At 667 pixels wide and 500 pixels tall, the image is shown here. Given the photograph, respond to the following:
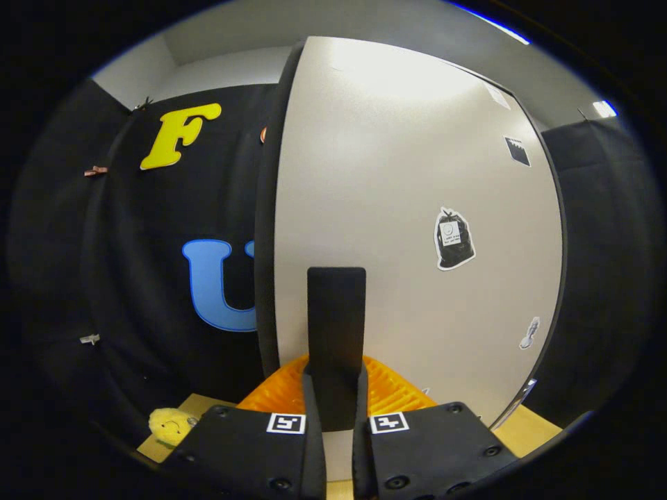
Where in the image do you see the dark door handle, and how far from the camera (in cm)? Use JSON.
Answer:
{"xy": [336, 326], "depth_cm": 10.7}

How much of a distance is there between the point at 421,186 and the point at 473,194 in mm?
50

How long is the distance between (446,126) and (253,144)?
22.85 inches

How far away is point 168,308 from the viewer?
54.0cm

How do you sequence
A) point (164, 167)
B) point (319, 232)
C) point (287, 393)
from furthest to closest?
point (164, 167) → point (319, 232) → point (287, 393)

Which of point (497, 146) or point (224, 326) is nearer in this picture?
point (497, 146)

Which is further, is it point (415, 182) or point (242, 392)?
point (242, 392)

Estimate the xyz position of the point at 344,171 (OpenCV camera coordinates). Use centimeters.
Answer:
(0.7, -6.4, 15.4)

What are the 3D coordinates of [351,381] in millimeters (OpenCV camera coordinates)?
(10, 83, 105)

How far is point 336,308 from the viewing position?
107 mm

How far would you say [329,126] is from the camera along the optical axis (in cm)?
15.7

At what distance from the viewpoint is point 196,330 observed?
55.3cm

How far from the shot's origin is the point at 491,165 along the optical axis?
164 millimetres

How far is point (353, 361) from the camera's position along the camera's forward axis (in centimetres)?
10.6

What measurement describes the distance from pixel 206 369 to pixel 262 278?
67.8 centimetres

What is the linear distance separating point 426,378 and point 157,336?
0.79m

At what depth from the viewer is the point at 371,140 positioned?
0.516ft

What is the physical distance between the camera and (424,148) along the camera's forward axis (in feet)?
0.52
